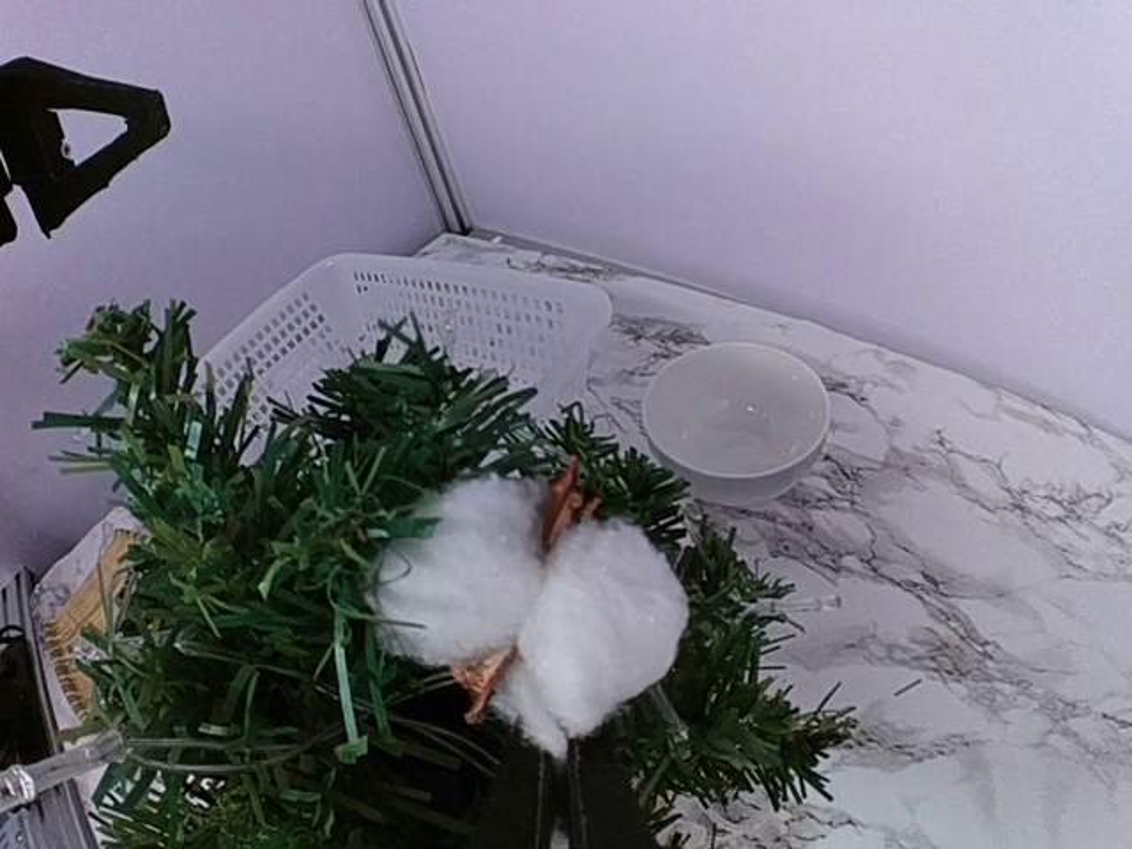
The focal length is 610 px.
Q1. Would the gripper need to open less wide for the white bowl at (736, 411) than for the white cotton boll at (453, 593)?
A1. No.

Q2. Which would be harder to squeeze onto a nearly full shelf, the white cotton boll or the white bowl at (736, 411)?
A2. The white bowl.

